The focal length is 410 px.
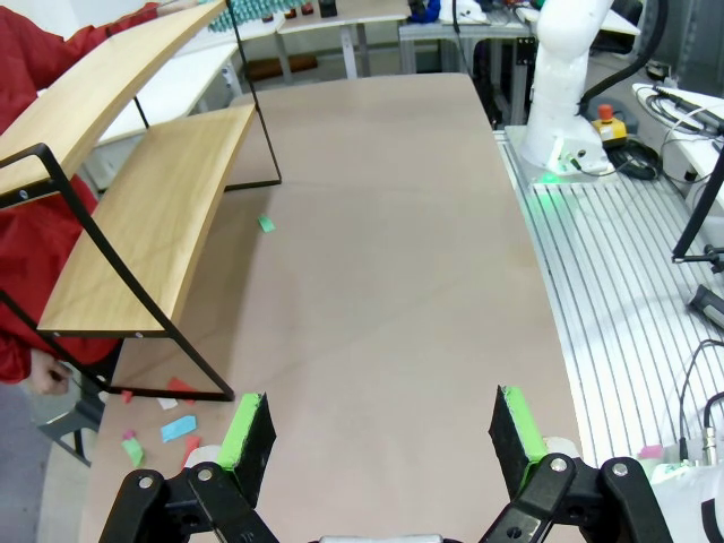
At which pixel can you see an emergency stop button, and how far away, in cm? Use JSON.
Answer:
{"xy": [608, 117], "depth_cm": 84.9}

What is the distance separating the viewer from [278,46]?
242.9cm

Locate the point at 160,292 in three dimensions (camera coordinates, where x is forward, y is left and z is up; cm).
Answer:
(36.3, 20.2, -1.3)

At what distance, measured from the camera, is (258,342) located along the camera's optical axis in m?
0.51

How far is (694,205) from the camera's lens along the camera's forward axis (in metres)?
0.77

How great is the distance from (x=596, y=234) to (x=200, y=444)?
0.78m

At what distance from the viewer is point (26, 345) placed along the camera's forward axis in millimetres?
503

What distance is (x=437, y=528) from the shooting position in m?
0.35

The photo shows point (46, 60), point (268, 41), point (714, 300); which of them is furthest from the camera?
point (268, 41)

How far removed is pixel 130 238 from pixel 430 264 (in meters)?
0.39

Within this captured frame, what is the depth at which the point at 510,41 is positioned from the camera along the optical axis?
1793 millimetres

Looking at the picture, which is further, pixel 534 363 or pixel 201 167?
pixel 201 167

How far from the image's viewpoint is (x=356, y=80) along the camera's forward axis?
3.063 feet

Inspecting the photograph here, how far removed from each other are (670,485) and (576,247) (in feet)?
1.59

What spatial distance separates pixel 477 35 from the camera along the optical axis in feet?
5.25

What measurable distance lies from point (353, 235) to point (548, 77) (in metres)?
0.53

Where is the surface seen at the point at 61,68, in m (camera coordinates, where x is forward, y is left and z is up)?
(0.495, 0.529, 0.363)

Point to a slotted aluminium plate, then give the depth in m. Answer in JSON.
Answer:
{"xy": [634, 294], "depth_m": 0.645}

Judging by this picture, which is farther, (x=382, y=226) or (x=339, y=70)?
(x=339, y=70)
